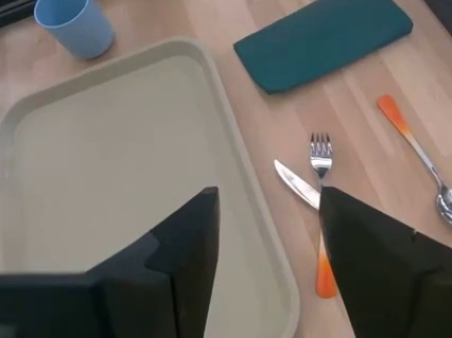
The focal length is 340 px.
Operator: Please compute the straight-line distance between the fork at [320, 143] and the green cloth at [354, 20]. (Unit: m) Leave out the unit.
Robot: 0.200
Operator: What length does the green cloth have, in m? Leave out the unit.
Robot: 0.231
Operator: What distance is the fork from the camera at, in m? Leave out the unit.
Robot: 0.438
